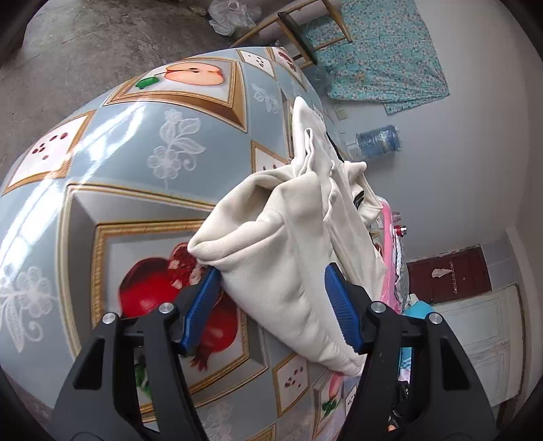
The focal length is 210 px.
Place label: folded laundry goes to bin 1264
[request] Who's farther from the camera here, pixel <217, 340> or pixel <422, 69>? Reply in plain English.
[reply] It's pixel <422, 69>.
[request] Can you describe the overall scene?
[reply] A pale, crumpled piece of fabric lies on a table with a decorated cover, and a dark gripper reaches toward it. Behind the table there are a teal patterned cloth and a plain light wall, with a grey floor visible at the upper left.
[request] How much farther into the scene does pixel <154, 142> lie than pixel <125, 310>, in mm? Reply in plain English.
[reply] 34 mm farther.
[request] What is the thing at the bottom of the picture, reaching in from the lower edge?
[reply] It is a dark gripper with two fingers.
[request] Order the fruit-patterned tablecloth at <152, 152> and pixel <415, 170> by distance to the camera: which is closest? Reply in plain English.
[reply] The fruit-patterned tablecloth at <152, 152> is closer to the camera.
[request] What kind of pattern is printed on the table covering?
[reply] It has framed panels with pictures of fruit, along with pale floral designs on a blue-grey background.
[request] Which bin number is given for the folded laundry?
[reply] Bin 1264
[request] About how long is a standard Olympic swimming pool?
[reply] 50 metres
[request] From where this photo was taken, how far away is the cream garment at <288, 231>, in mm? Reply in plain English.
[reply] The cream garment at <288, 231> sits about 154 mm away.
